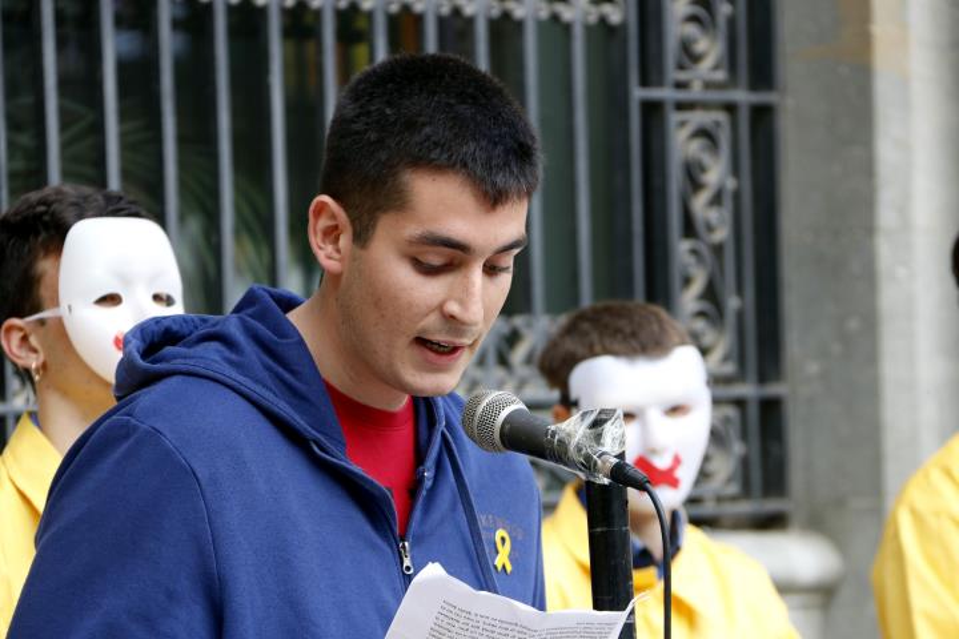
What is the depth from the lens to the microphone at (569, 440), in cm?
431.2
